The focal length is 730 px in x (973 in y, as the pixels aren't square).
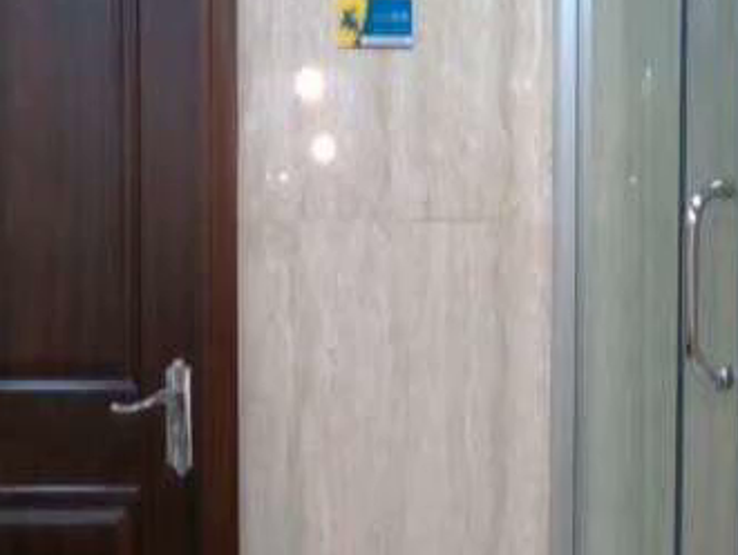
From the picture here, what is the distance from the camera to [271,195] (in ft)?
3.885

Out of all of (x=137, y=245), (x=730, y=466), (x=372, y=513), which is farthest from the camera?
(x=137, y=245)

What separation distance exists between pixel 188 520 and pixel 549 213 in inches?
28.47

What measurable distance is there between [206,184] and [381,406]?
38.2cm

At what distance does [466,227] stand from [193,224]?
1.526 feet

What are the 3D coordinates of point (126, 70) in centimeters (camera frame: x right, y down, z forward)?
(-41.8, -26.3, 127.6)

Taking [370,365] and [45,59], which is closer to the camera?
[370,365]

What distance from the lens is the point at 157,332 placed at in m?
1.253

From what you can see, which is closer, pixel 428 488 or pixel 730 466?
pixel 730 466

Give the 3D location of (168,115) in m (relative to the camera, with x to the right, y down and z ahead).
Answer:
(-0.346, -0.206, 1.274)

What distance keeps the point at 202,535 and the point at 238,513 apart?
0.062 m

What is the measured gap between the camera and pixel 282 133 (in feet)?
3.912

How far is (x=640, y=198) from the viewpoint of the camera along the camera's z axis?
1.076 metres

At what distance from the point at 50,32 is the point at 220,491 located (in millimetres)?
662

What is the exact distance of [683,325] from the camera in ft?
2.544

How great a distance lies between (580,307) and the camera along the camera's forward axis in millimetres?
1168

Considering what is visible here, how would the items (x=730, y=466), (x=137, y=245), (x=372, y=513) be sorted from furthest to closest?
(x=137, y=245) → (x=372, y=513) → (x=730, y=466)

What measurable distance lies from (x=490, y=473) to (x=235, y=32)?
66.6 cm

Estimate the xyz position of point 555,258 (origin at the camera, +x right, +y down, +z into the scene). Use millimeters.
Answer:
(302, -21, 1193)

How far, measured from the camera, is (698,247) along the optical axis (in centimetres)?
76.3

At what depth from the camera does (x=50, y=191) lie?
1.261 metres

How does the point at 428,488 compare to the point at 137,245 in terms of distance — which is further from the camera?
the point at 137,245

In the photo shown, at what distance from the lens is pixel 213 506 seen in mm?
1123
